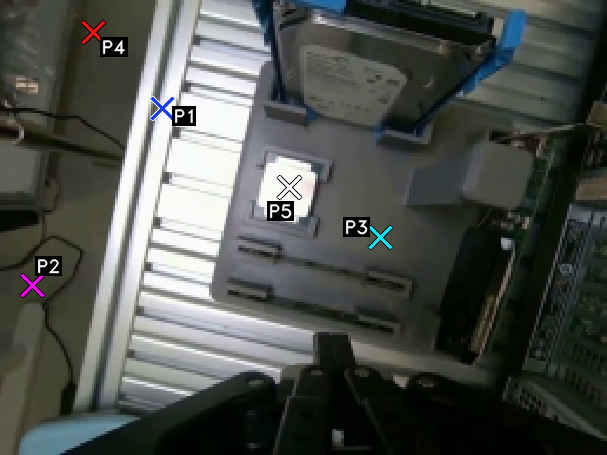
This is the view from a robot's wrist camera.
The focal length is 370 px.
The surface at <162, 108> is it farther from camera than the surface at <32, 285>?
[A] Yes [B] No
[B] No
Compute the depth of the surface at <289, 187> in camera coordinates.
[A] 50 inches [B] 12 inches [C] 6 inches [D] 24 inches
[B] 12 inches
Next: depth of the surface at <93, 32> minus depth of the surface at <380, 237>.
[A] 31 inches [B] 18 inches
[A] 31 inches
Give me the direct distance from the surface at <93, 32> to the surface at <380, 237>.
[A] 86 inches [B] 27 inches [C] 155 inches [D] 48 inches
[D] 48 inches
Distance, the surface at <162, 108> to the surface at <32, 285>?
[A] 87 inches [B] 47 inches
[B] 47 inches
